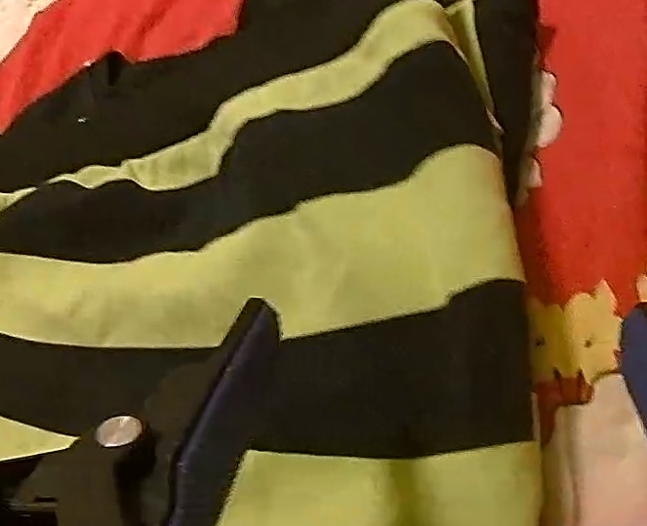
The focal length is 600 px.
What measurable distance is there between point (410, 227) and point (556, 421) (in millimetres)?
68

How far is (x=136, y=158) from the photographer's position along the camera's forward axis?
274 millimetres

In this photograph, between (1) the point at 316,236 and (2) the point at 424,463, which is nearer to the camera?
(2) the point at 424,463

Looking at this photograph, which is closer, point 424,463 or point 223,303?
point 424,463

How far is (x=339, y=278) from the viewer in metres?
0.179

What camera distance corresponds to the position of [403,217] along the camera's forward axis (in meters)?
0.171

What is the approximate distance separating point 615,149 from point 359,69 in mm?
92

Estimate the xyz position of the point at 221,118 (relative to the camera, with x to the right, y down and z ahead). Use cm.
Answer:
(-4.3, -5.7, 23.6)

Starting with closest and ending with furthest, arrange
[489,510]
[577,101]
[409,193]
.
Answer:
[489,510]
[409,193]
[577,101]

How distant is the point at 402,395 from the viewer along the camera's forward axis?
0.503 feet

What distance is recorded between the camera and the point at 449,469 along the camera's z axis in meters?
0.140

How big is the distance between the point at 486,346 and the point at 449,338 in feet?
0.034

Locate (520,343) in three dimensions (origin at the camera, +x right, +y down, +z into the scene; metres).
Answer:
(0.048, 0.021, 0.144)

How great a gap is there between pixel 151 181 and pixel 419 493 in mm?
178

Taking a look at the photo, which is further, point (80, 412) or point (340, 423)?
point (80, 412)

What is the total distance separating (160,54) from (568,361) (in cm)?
30.8

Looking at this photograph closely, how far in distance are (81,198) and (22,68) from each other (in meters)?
0.266

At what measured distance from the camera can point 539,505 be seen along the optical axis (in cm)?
12.8

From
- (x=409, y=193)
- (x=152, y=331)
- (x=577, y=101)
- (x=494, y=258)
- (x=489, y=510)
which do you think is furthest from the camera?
(x=152, y=331)

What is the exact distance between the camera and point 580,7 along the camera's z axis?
0.209 m

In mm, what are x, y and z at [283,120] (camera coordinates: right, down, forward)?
(-15, -50, 208)

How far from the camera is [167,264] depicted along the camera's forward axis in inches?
8.89

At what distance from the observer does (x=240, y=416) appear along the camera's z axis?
0.098 meters
